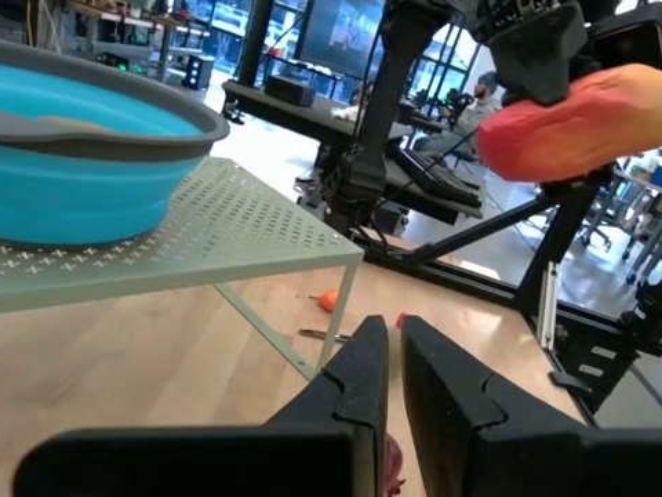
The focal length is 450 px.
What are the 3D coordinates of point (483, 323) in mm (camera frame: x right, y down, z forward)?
(240, 118, 691)

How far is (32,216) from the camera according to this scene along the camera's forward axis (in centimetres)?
22.4

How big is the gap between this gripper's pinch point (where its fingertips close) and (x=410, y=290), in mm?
625

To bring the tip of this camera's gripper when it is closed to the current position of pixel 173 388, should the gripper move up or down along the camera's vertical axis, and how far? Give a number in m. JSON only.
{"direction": "down", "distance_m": 0.100}

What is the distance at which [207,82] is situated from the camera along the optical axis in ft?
16.271

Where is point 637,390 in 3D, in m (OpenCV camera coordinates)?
(1.793, 0.826, 2.506)

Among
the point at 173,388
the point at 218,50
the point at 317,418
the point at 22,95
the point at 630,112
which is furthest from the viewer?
the point at 218,50

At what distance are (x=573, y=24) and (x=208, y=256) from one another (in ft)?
0.915

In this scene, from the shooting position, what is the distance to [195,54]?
15.804 feet

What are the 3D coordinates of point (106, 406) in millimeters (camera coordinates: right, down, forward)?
(-174, 123, 352)

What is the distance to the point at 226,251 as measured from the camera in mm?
314

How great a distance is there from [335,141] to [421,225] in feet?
1.051

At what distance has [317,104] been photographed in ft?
4.327

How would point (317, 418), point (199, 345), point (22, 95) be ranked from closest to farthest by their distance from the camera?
1. point (317, 418)
2. point (22, 95)
3. point (199, 345)

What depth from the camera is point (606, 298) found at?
334.0cm

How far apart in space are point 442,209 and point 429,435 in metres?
1.076

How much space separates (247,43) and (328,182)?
2.318 feet

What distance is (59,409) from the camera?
338 mm

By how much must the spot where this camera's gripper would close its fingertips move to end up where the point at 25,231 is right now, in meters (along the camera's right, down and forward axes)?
(-0.169, -0.029, 0.121)

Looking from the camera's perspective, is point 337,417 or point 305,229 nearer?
point 337,417

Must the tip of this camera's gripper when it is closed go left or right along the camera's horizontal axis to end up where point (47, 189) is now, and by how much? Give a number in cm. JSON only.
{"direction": "left", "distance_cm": 14.8}

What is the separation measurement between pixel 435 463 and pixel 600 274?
4.477 m

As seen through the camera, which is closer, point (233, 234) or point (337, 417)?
point (337, 417)

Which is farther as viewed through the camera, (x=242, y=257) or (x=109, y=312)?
(x=109, y=312)

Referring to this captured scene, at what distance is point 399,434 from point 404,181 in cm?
78.6

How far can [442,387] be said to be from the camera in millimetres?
71

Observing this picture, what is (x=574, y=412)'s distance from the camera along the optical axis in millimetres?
540
